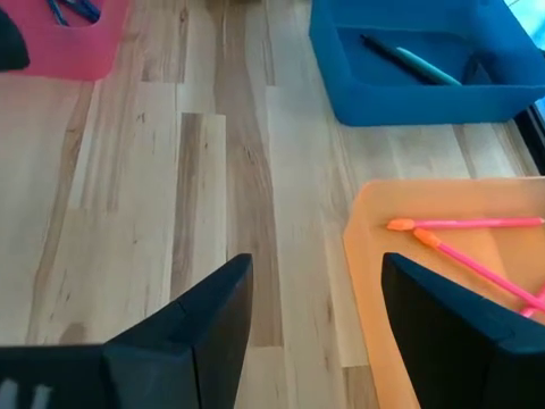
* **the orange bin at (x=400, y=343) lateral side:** right
